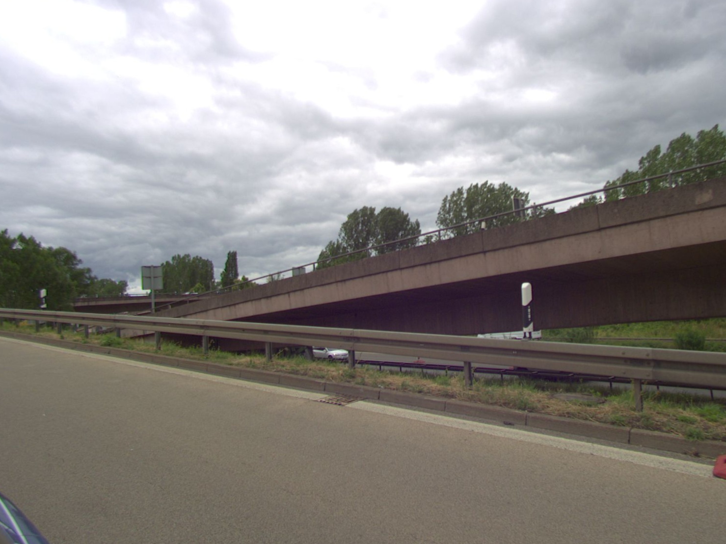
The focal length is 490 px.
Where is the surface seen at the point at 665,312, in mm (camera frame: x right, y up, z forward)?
(8460, -1095, 13125)

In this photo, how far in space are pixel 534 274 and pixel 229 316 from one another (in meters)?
14.9

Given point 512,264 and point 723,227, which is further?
point 512,264

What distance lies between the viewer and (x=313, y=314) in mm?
21311

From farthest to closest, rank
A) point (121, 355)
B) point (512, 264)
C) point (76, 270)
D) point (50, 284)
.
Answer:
point (76, 270), point (50, 284), point (512, 264), point (121, 355)

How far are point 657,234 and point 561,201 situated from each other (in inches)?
89.6

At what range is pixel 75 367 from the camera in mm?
10161

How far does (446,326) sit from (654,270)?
772 centimetres

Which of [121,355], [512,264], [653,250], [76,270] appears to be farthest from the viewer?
[76,270]

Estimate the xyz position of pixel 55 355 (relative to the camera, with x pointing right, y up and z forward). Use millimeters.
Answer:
(-7274, -1927, 12198)

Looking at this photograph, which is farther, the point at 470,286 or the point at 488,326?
the point at 488,326

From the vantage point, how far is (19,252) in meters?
37.7

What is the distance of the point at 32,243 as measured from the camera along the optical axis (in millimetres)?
37089

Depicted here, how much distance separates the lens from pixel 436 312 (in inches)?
744

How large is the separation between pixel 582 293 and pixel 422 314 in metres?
6.52

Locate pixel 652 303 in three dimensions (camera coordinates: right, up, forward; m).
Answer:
(8.16, -0.85, 13.23)

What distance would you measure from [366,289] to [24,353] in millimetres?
9134

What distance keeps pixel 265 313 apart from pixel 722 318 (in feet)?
51.9

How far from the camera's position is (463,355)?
131 feet

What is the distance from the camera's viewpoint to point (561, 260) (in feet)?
36.7

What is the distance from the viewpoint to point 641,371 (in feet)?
89.4

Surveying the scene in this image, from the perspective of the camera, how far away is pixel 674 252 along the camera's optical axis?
10.5 metres
